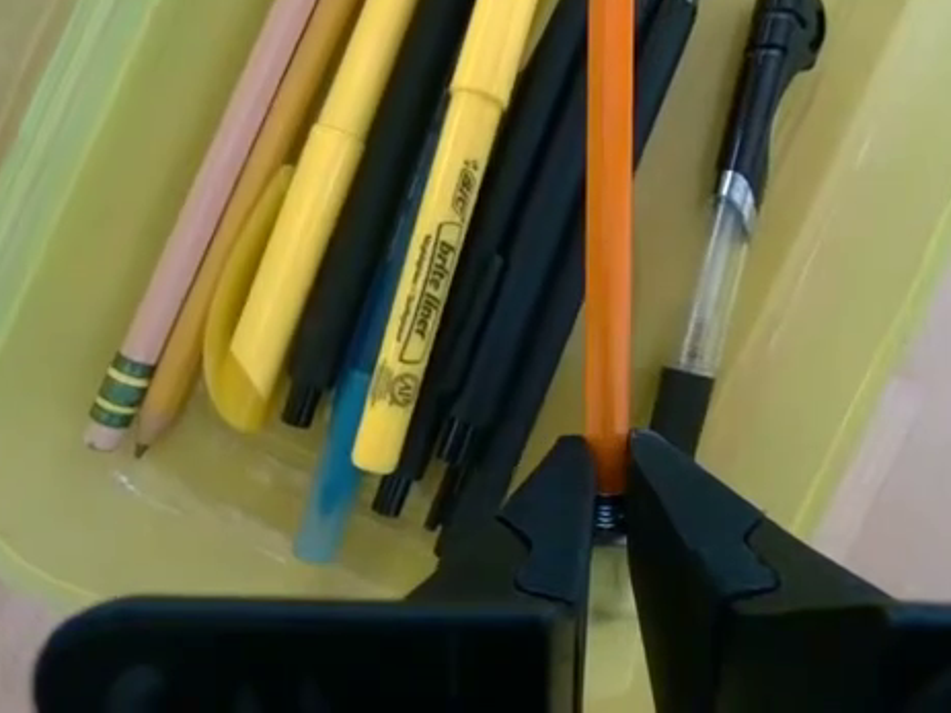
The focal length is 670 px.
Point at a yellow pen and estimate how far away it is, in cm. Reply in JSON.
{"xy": [335, 138], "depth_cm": 13.4}
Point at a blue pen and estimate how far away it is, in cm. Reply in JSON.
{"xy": [335, 488], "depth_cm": 13.9}
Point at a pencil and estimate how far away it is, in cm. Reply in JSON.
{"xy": [130, 372], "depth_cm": 13.6}
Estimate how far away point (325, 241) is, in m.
0.136
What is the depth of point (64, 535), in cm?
14.1
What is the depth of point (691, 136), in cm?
14.8
